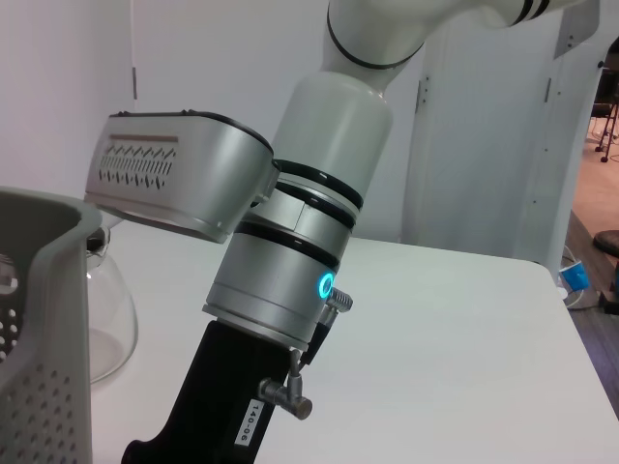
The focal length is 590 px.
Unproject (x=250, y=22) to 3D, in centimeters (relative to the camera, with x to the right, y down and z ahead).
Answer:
(-7.0, -27.8, 77.3)

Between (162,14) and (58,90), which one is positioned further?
(162,14)

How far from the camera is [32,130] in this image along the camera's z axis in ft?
2.032

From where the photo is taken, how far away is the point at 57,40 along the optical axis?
0.641 metres

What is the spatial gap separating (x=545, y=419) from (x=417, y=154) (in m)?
0.451

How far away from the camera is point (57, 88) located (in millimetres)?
652

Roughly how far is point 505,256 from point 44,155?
0.655 m

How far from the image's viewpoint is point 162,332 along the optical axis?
1.841 feet

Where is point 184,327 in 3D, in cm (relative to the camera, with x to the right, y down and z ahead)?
(-11.6, 8.9, 57.3)

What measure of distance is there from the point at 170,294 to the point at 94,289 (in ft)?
0.538

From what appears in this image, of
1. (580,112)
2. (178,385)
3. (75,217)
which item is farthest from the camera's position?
(580,112)

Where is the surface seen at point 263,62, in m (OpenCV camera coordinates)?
(-0.053, -0.232, 0.789)

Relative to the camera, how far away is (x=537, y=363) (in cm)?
55.2

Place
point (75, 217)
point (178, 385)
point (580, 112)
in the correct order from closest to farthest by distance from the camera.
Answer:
point (75, 217), point (178, 385), point (580, 112)

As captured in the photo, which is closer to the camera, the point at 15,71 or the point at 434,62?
the point at 15,71

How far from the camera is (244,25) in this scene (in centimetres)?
77.5

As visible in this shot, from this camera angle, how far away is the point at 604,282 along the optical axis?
8.684 feet

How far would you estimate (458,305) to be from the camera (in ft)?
2.148

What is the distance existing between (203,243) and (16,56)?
12.12 inches

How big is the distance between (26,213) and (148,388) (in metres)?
0.210

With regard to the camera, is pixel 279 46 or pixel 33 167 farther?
pixel 279 46

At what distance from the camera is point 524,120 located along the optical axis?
0.828m

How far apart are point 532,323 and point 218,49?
518 millimetres
